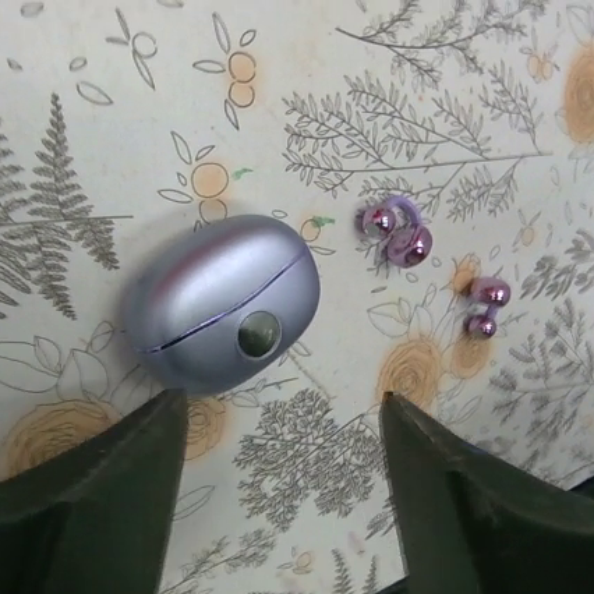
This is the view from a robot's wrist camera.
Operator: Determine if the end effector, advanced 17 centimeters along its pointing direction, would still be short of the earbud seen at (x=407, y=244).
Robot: no
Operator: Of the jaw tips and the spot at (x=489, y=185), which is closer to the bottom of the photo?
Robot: the jaw tips
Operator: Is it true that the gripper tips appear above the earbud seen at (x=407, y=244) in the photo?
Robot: no
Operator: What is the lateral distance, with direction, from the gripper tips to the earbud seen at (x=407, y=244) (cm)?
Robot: right by 4.7 centimeters
